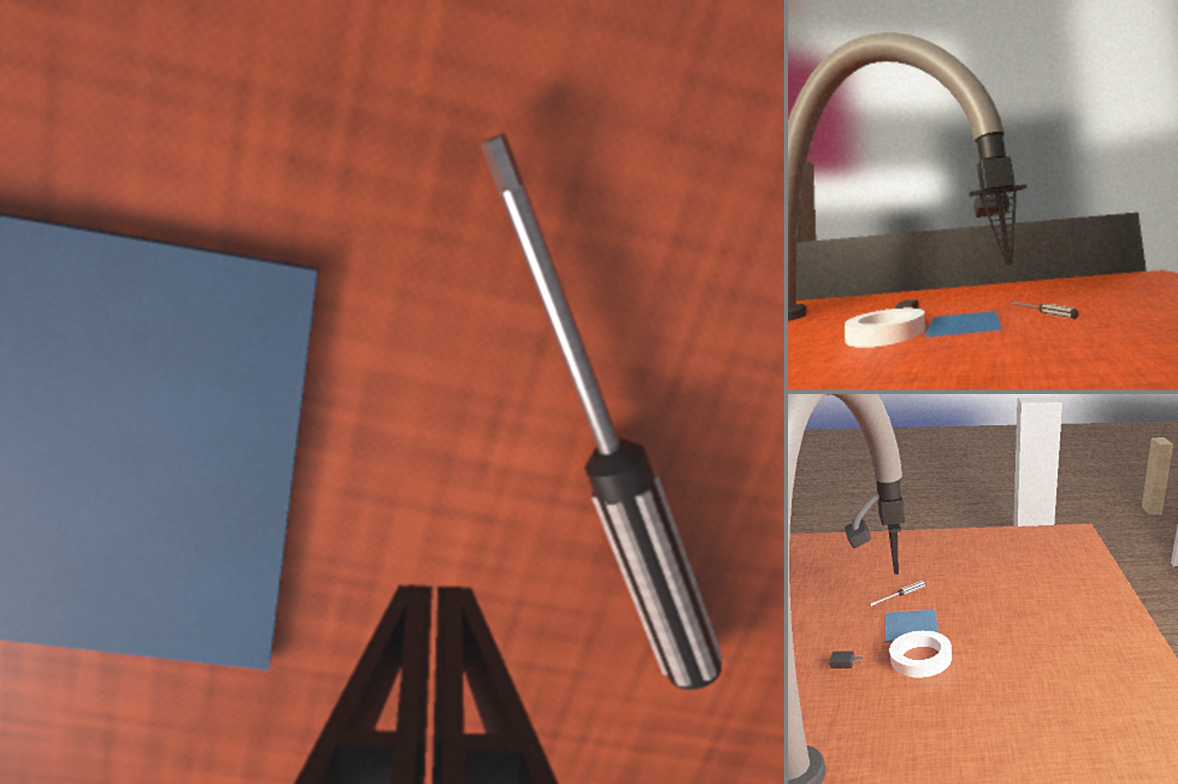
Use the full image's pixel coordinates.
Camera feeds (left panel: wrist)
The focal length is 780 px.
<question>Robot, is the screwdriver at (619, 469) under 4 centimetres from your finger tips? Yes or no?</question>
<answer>No.</answer>
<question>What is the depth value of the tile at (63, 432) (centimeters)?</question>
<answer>The camera's distance to the tile at (63, 432) comes out to 17.2 centimetres.</answer>
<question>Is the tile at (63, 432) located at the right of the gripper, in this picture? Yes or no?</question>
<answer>No.</answer>
